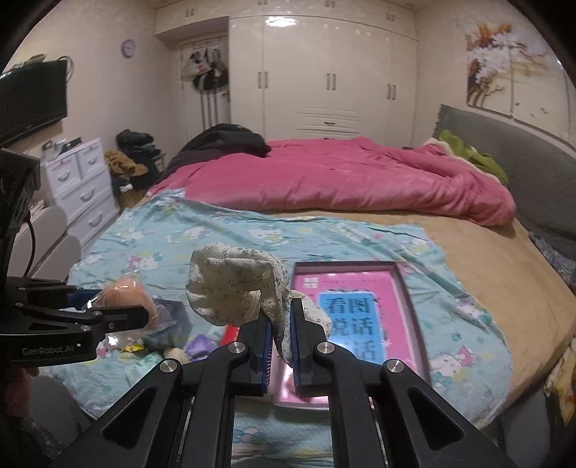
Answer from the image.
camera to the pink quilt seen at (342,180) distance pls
72.2 cm
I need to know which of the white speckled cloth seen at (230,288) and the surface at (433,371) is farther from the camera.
the surface at (433,371)
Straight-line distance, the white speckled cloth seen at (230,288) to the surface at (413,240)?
62.5 cm
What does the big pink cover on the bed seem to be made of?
Fabric
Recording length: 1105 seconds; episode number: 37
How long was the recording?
1105 seconds
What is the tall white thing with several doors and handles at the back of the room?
It is a wardrobe.
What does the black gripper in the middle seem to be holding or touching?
Something white, crumpled and speckled
